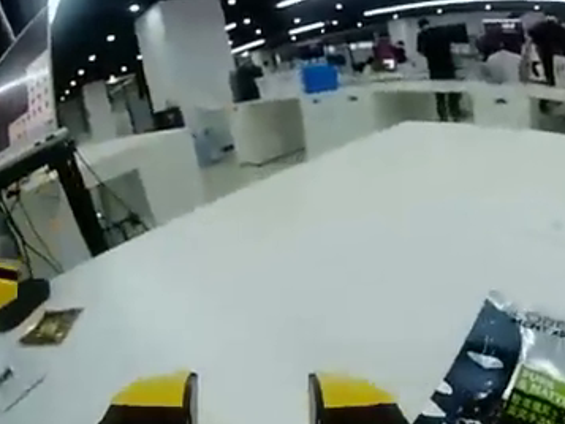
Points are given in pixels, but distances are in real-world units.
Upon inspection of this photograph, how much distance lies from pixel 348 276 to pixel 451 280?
0.317ft

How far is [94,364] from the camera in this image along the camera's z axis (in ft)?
0.732

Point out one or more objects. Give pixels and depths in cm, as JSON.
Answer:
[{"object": "white table", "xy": [372, 238], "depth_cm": 35.8}, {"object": "white label", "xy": [18, 380], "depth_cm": 19.9}, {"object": "small card", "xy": [51, 328], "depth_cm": 27.1}]

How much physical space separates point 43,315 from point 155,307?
0.493ft

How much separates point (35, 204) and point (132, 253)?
143.1cm

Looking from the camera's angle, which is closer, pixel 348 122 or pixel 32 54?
pixel 32 54

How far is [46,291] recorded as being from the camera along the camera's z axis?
332 mm

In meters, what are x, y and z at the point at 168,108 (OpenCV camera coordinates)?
(-1.538, -1.449, 4.275)

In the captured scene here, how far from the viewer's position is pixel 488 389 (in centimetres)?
14.6

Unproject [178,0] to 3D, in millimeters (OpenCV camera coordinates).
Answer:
(-1365, -2974, 3831)

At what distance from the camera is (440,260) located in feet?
0.973

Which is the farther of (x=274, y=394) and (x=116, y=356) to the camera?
(x=116, y=356)

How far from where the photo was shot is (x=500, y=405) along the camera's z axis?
0.436 feet

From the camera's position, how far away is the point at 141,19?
4030 mm

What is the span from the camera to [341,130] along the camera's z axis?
2.693 m

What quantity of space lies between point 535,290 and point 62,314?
46.4 cm

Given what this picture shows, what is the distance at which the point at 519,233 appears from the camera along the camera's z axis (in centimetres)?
30.5

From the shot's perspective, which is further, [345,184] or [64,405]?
[345,184]
